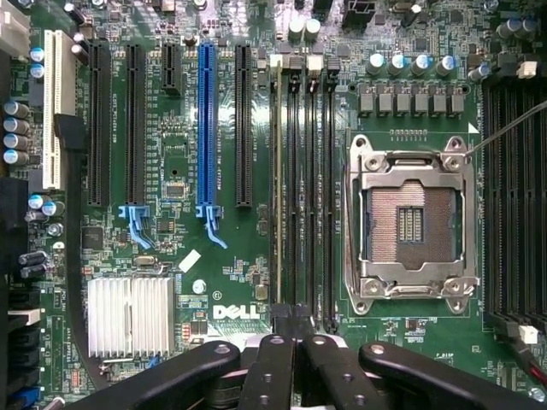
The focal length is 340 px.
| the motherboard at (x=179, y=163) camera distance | 0.194 meters. |
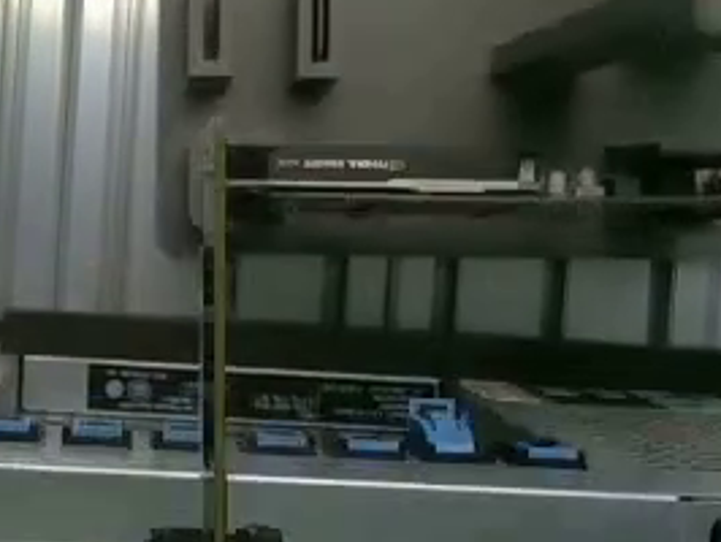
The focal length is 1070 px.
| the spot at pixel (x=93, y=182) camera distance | 0.363 meters. |
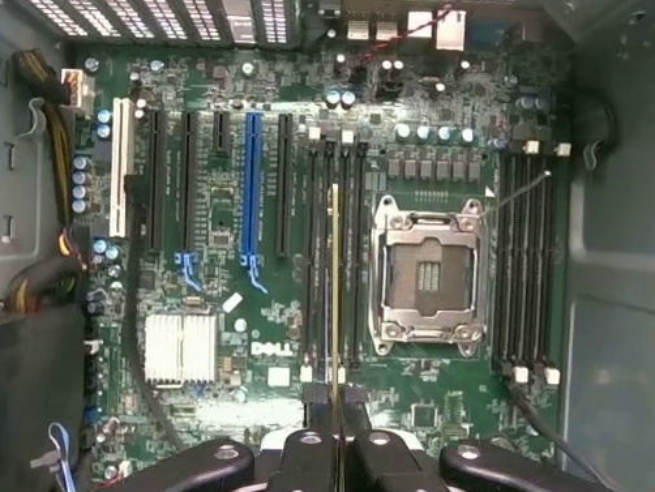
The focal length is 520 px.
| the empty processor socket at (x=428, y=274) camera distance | 0.338 meters. |
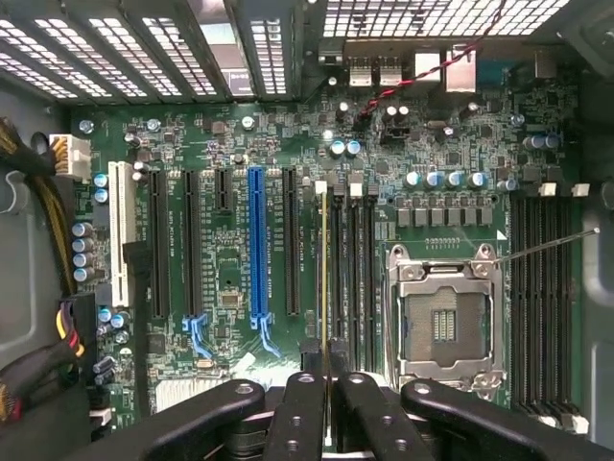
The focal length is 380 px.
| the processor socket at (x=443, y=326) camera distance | 0.240 meters. |
